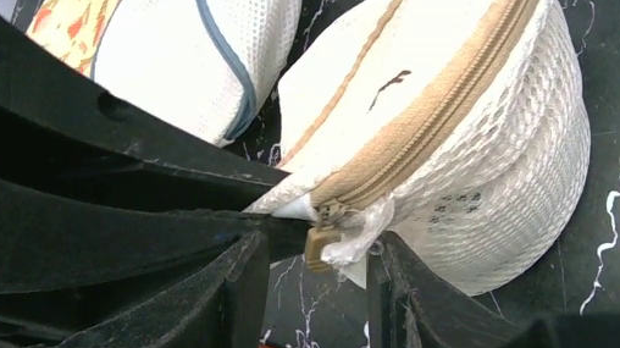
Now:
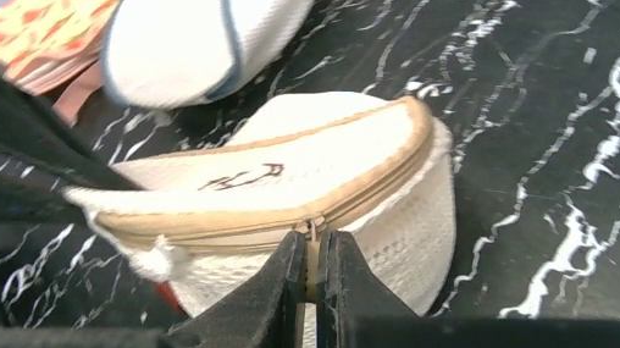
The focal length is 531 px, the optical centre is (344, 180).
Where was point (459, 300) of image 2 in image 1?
[611, 274]
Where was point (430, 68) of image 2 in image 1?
hidden
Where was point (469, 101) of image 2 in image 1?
hidden
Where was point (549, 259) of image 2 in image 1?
out of view
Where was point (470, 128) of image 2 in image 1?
hidden
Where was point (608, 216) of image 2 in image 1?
out of view
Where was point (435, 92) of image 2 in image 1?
hidden
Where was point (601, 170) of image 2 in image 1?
out of view
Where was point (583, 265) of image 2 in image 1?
out of view
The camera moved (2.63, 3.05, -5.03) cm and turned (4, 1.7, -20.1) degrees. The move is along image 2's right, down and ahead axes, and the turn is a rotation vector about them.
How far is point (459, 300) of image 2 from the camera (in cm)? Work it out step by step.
Match in image 1: (611, 274)
Lens distortion: small
With the camera's turn undone = (611, 274) rotated by (-4, -1.7, 20.1) degrees = (542, 395)
Shift in y = 395 - 300 = 95 px
Pixels from centre = 395 - 180 = 215 px
Depth = (focal length * move down - pixels from centre * move ahead) / shift = (531 * 3.05 - 215 * (-5.03)) / 95 = (1619.55 - (-1081.45)) / 95 = 2701 / 95 = 28.4 cm
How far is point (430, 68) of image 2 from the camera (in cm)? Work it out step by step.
Match in image 1: hidden, so can't triangulate
Depth by eye: about 35.2 cm
